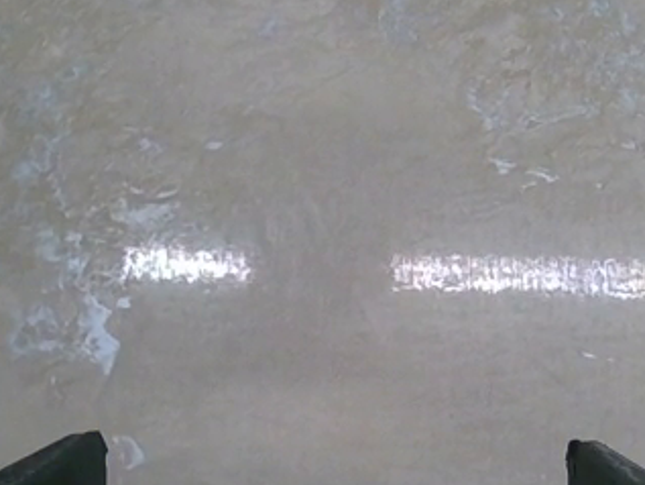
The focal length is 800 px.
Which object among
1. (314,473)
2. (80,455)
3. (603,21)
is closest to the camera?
(80,455)

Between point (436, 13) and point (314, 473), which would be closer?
point (314, 473)

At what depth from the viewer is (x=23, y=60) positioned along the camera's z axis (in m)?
0.326

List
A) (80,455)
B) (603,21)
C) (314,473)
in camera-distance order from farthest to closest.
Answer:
1. (603,21)
2. (314,473)
3. (80,455)

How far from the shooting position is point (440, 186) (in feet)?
1.051

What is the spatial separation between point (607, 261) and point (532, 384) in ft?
0.192

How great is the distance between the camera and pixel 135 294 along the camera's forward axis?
315 mm

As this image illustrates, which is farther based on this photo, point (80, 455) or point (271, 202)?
point (271, 202)

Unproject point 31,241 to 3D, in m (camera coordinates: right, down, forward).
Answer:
(-0.113, 0.000, 0.317)

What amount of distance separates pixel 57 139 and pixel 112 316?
7.3cm

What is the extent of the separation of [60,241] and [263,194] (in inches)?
3.19

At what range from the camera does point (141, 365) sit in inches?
12.25

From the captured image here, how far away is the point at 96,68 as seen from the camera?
0.326 metres

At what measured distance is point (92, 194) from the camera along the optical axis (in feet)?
1.049

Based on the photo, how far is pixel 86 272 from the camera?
316mm

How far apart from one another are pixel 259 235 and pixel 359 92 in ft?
0.229

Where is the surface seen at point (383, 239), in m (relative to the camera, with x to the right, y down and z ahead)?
(0.025, -0.001, 0.318)

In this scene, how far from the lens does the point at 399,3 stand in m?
0.330

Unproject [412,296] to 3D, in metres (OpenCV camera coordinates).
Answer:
(0.036, 0.022, 0.315)

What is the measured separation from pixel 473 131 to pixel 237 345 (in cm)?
12.7

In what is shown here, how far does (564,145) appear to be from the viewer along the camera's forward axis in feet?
1.058

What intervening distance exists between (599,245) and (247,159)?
146 millimetres
